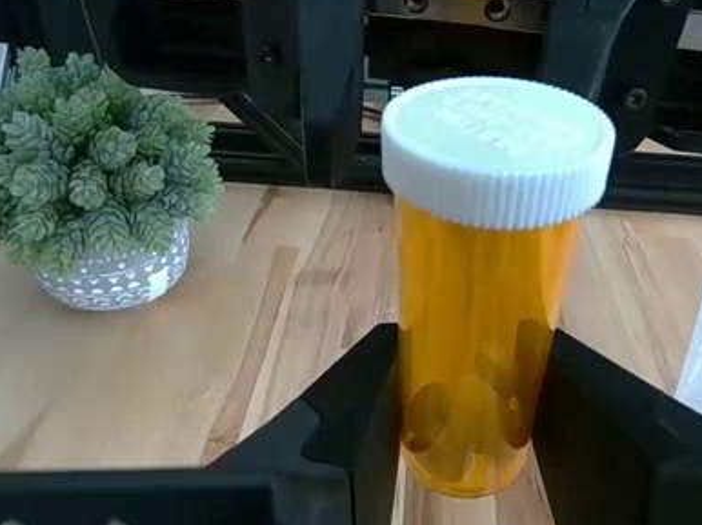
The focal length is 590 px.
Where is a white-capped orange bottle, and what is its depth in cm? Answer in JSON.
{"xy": [497, 144], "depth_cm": 7.1}
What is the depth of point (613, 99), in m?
0.138
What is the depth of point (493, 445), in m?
0.092
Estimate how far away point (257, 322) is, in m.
0.364
